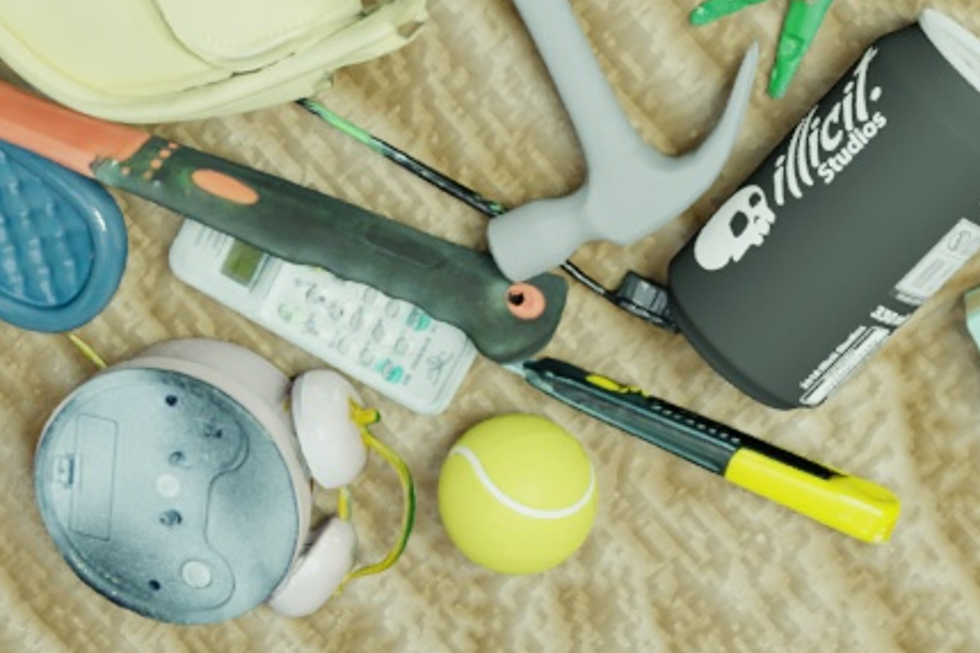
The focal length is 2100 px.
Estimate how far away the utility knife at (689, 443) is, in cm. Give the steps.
Edge pixels: (514, 371), (897, 523)
True size across the view ≈ 16.7 cm
Size in pixels = √((897 - 514)² + (523 - 371)²) = 412 px
Distance = focal length · true size / size in pixels = 2100 · 16.7 / 412 = 85.1 cm
